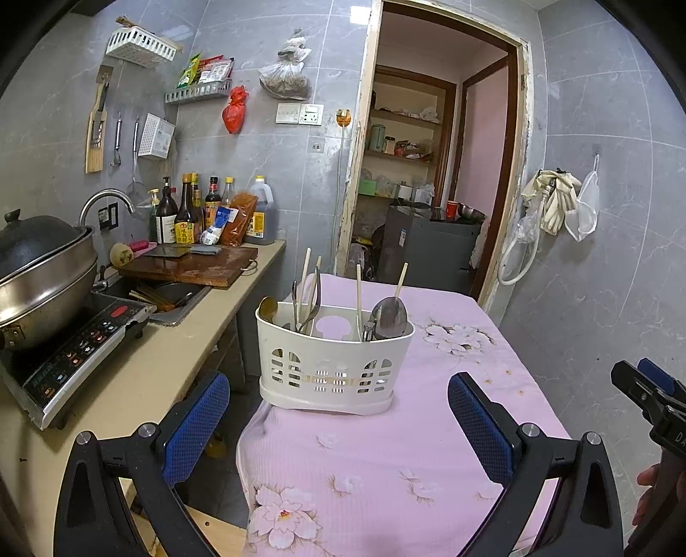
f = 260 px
What is the depth value of the spot at pixel (x=482, y=187)? In inches, please.
about 56.6 inches
As seen in the photo, which lies farther from the camera: the spot at pixel (x=362, y=261) or the spot at pixel (x=118, y=253)?
the spot at pixel (x=362, y=261)
depth of the spot at pixel (x=479, y=447)
In inches, please.
about 2.9 inches
Quick one: the spot at pixel (x=332, y=411) nearer the lens than the spot at pixel (x=185, y=136)? Return a boolean.
true
what is distance of the spot at pixel (x=331, y=375) to the camera
In inches, please.
about 11.7 inches
I want to know how far the spot at pixel (x=185, y=136) is from the spot at pixel (x=332, y=411). In inches, please.
about 44.6 inches
How far is the spot at pixel (x=479, y=447) to the spot at pixel (x=482, y=187)? In inches, please.
about 71.3 inches
